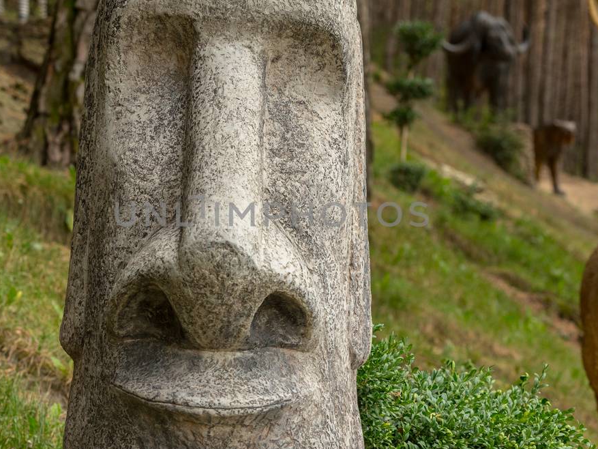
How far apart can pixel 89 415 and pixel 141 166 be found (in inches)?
26.5

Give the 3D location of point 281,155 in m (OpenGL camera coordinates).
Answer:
(-0.04, 0.18, -2.65)

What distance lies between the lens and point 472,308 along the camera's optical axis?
356 inches

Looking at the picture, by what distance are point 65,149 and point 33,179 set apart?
528 mm

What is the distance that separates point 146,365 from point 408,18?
25.7m

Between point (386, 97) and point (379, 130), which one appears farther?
point (386, 97)

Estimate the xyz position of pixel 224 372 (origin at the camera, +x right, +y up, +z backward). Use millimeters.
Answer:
(-180, -357, -2501)

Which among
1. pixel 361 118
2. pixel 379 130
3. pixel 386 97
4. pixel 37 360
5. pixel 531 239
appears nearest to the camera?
pixel 361 118

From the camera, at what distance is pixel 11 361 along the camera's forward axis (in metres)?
4.89

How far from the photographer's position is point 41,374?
4934 millimetres

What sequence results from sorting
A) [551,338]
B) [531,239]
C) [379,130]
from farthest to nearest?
[379,130] > [531,239] > [551,338]

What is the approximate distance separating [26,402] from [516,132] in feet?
55.5

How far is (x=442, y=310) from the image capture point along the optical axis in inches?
335

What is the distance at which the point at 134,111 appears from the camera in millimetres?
2669

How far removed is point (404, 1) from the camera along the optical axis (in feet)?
82.1

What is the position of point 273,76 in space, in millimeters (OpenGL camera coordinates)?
(-66, 388, -2707)

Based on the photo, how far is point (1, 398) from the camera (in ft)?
14.1

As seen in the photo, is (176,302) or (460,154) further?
(460,154)

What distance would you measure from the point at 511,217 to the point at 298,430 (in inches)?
469

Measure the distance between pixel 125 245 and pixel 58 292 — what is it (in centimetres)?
326

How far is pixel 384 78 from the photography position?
2194 centimetres

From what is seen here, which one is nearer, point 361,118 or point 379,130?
point 361,118

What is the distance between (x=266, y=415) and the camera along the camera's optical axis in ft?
8.24
